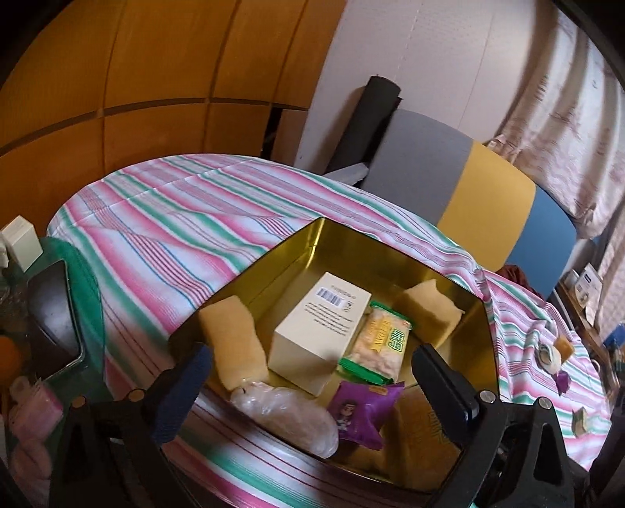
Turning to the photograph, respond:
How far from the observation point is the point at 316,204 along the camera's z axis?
478 millimetres

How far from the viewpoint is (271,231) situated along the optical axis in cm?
35.2

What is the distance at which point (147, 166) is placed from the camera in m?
0.448

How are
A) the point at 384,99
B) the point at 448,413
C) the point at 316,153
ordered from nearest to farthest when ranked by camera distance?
the point at 448,413, the point at 384,99, the point at 316,153

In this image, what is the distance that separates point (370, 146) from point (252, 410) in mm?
1140

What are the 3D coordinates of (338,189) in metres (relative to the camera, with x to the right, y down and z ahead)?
(0.065, -0.193, 0.528)

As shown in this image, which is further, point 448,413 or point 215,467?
point 215,467

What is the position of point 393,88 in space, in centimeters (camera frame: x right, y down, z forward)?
(39.6, -88.2, 84.5)

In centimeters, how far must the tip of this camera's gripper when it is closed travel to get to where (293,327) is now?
3.9

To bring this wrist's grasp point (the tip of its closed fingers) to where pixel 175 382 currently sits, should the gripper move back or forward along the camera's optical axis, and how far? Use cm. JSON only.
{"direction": "back", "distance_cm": 6.0}

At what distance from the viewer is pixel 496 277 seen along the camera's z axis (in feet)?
1.528

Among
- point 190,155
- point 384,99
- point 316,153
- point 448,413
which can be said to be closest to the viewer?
point 448,413

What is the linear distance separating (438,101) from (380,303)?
46.82 inches

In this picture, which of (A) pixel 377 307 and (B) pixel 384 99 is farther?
(B) pixel 384 99

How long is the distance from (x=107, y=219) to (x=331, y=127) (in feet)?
4.081

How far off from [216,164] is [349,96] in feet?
3.127

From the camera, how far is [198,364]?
8.9cm

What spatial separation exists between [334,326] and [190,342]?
0.109 metres

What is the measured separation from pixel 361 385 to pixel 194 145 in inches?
32.77

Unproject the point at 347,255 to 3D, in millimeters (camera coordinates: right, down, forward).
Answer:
(53, -26, 345)

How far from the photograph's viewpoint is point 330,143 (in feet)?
4.036

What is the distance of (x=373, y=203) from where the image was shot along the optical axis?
0.511 metres

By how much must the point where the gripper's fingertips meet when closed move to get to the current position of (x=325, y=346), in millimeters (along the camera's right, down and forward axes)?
(10, 16, 30)

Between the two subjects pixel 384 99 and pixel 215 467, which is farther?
pixel 384 99

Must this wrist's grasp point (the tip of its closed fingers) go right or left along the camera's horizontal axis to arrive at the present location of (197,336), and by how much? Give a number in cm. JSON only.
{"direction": "left", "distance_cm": 8.5}

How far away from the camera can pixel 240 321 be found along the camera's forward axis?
150 mm

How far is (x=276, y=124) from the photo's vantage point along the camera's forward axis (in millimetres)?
956
